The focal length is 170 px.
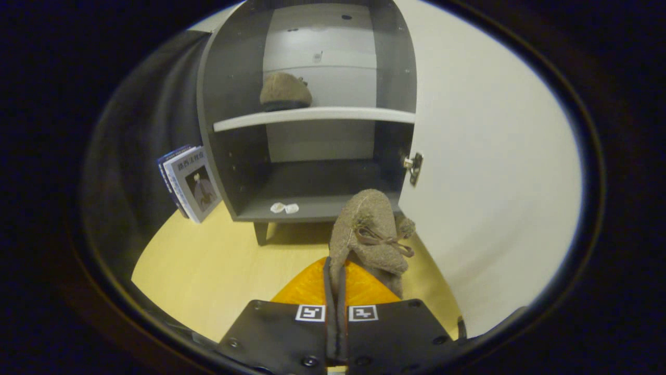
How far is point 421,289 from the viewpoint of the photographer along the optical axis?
0.27 m

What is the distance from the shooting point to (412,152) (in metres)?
0.25

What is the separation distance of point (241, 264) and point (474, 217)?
0.44 m

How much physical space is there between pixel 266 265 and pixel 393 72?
0.58 metres

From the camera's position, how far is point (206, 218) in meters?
0.45

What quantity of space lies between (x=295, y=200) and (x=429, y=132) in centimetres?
28.4

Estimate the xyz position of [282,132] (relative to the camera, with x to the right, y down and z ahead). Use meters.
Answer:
(-0.170, -0.219, 0.473)

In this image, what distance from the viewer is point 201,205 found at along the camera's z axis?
0.43m

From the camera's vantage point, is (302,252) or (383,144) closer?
(302,252)

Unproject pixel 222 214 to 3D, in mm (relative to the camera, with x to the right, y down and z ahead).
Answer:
(-377, 77, 465)

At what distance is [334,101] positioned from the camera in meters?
0.43

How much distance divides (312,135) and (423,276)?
52.7cm

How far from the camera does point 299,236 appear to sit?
1.327ft

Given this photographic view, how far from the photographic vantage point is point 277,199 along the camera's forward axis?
1.130 feet

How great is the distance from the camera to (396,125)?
1.075 feet

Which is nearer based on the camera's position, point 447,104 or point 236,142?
point 447,104

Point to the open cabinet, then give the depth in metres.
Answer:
[237, 156], 0.296 metres

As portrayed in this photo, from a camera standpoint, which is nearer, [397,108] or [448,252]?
[448,252]
